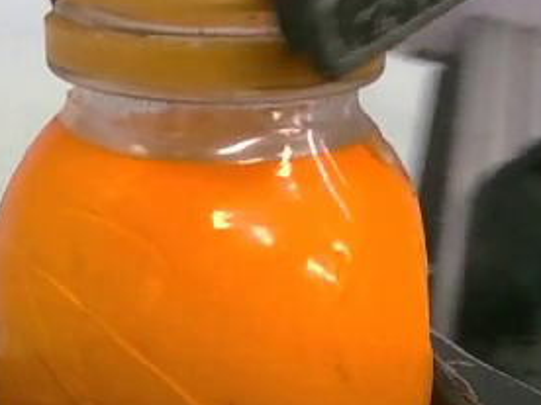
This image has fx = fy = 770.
what is distance between point 492,180 and point 502,288
(Unit: mm) No need to be exact. Number only.
70
what is distance of point 492,180 to the camera
(Unit: mm) No need to be exact. Number only.
463
How far is point 310,402 to point 14,300? (Unit: mm) No need to be exact. Number only.
37
Estimate the real-world distance between point 159,24 and point 520,247. (Unit: mm) No need to be exact. Number only.
402
